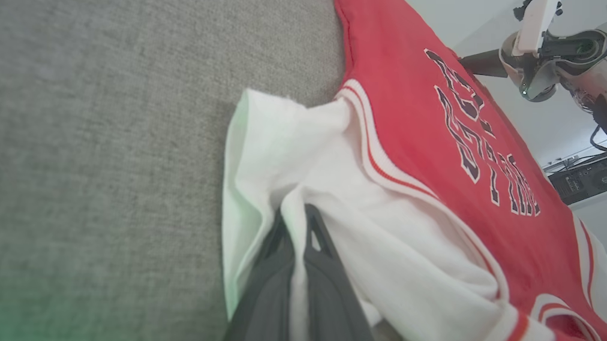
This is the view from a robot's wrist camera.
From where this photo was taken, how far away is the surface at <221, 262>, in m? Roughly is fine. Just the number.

0.07

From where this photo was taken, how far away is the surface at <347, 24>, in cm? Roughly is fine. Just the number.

16

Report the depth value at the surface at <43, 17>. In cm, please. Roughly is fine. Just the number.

7

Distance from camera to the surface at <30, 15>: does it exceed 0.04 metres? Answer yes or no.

Yes.

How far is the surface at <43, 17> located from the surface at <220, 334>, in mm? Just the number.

88

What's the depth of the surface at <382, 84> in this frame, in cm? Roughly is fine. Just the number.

15

